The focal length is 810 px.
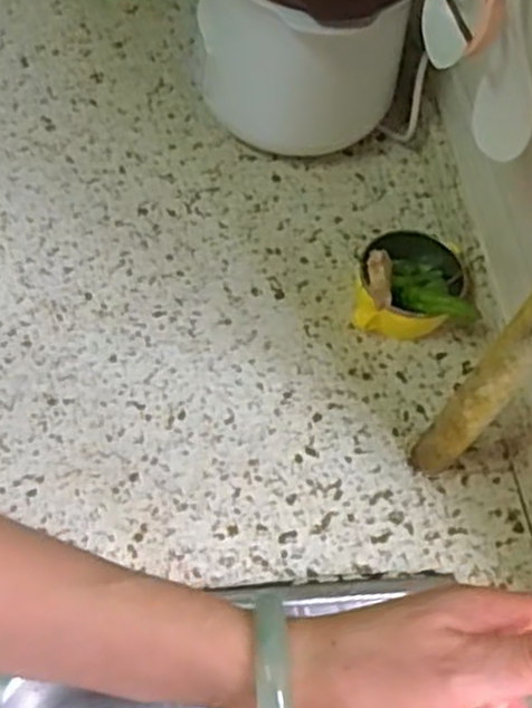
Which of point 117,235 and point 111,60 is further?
point 111,60

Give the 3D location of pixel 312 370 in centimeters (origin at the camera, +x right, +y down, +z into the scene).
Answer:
(4.1, 1.5, 74.9)

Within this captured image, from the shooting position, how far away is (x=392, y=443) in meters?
0.719

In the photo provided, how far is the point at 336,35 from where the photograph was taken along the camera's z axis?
71.6 cm

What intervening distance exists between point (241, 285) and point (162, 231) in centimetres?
10.1

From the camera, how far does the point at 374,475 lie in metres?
0.702

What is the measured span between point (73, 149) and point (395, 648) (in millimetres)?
694

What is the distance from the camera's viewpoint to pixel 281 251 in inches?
32.12

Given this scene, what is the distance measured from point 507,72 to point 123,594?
1.219 feet

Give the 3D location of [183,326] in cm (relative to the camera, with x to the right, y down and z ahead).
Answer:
(-7.8, -2.6, 75.7)

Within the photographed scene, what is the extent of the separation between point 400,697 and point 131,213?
621 mm

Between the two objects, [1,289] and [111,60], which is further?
[111,60]

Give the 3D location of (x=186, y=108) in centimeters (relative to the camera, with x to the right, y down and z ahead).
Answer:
(-9.0, -27.2, 89.9)

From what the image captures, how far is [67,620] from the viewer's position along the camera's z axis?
0.990 feet

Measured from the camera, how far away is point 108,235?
79.8 centimetres

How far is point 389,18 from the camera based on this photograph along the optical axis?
0.742 metres

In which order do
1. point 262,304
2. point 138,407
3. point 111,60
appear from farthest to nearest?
point 111,60 > point 262,304 > point 138,407

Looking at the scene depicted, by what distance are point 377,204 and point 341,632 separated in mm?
626

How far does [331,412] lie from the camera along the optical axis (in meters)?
0.727

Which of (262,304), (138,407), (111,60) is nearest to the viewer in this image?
(138,407)

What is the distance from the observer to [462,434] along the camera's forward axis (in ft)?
2.062

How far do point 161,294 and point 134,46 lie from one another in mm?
348

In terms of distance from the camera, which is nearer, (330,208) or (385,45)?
(385,45)
